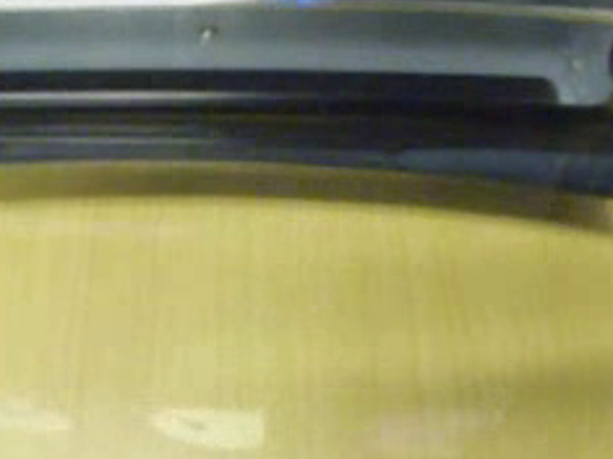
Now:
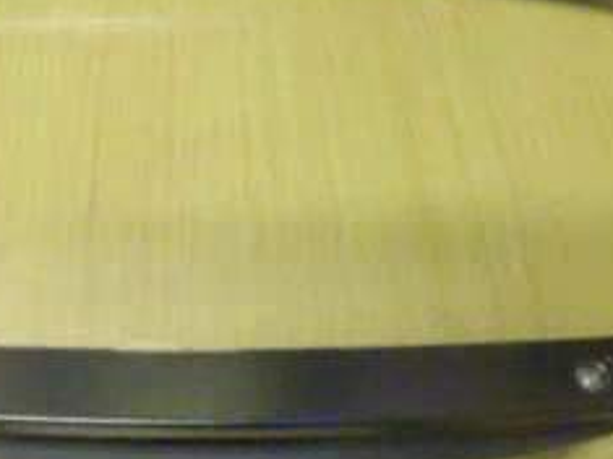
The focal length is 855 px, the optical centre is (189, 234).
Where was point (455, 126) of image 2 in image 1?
[422, 376]
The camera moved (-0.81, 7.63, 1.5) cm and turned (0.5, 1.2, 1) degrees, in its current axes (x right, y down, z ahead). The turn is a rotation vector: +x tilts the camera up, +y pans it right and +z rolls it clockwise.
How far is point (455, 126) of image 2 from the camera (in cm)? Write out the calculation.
Match in image 1: (422, 376)
Lens distortion: too large to triangulate
Estimated depth ≈ 20.8 cm
